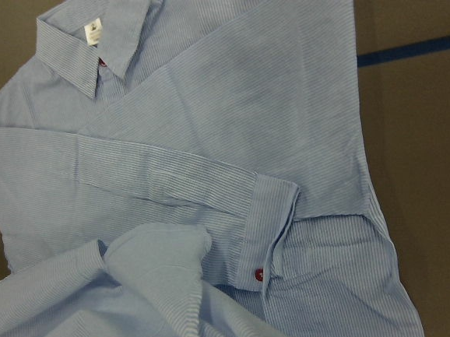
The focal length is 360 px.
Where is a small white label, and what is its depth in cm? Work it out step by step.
Location: (93, 29)
Edge pixels: (92, 22), (96, 43)
Apparent size = √((96 − 92)² + (43 − 22)²) = 21 px
True size ≈ 2.4 cm
Depth = focal length × true size ÷ apparent size = 360 × 2.4 ÷ 21 = 41.1 cm
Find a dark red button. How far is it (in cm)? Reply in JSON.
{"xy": [259, 272], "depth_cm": 35.8}
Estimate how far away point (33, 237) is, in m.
0.514
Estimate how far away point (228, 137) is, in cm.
35.1
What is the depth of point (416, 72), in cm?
28.6
